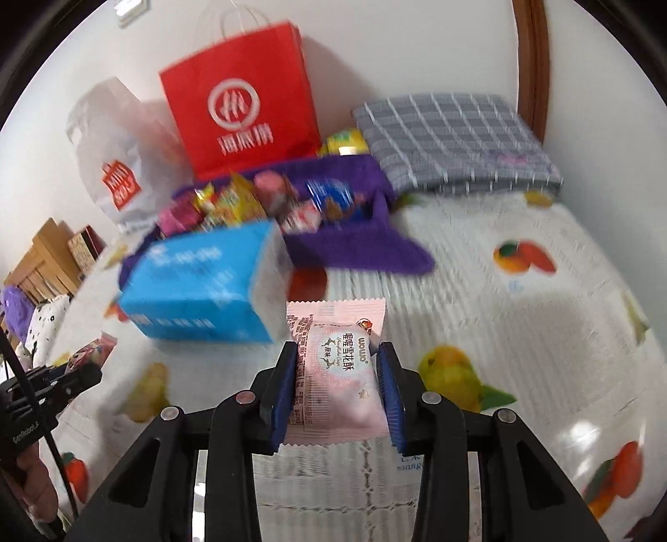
What's the depth to pixel column 434, row 305? A rough figure will do.
20 centimetres
What's the z-distance of pixel column 286, row 276 from the camera? A rough figure will do.
22 centimetres
Say which is nearer to the lens: pixel column 513, row 317 or pixel column 464, row 187.
pixel column 513, row 317
does the camera sit more than 20 centimetres from pixel column 464, row 151
Return a boolean.
true
I'd like the distance from the camera to pixel column 503, row 180. A rough figure will do.
29 centimetres
